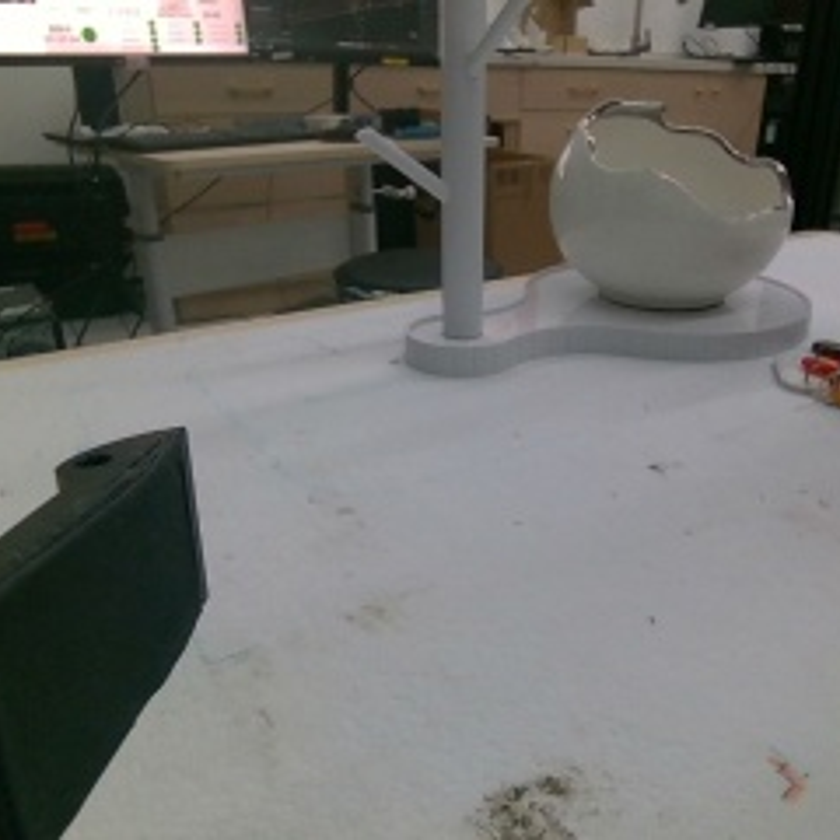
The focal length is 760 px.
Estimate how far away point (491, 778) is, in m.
0.154
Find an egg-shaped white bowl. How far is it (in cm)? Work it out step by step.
Location: (670, 204)
Endpoints: (557, 162), (763, 268)
Size in the image = sqrt((763 - 557)**2 + (268 - 162)**2) = 232 px
Actual size ~ 12.5 cm
Distance = focal length * actual size / size in the image = 760 * 12.5 / 232 = 40.9 cm
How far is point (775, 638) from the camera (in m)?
0.194
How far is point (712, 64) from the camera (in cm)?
324.1
